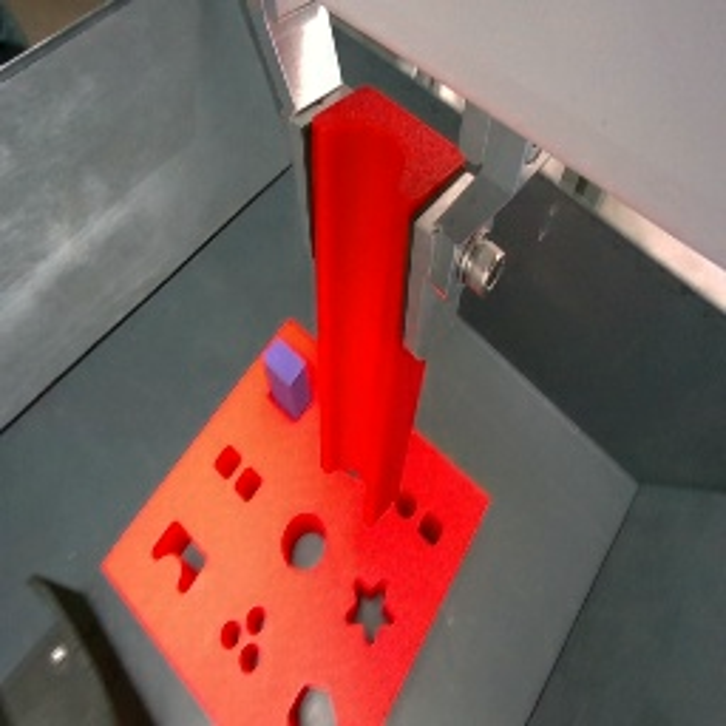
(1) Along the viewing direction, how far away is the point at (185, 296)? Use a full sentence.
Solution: Relative to the camera, the point at (185, 296) sits at a depth of 20.3 inches.
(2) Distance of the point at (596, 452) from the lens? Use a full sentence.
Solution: The z-distance from the camera to the point at (596, 452) is 17.3 inches.
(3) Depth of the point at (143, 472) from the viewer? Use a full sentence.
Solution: From the viewpoint of this photo, the point at (143, 472) is 17.2 inches away.
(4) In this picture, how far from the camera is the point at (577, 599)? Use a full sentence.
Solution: The distance from the camera to the point at (577, 599) comes out to 15.3 inches.
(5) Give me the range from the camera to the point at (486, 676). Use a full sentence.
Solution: In camera coordinates, the point at (486, 676) has a depth of 14.5 inches.
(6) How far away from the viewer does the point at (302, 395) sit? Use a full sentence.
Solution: Judging by eye, the point at (302, 395) is 15.3 inches from the camera.
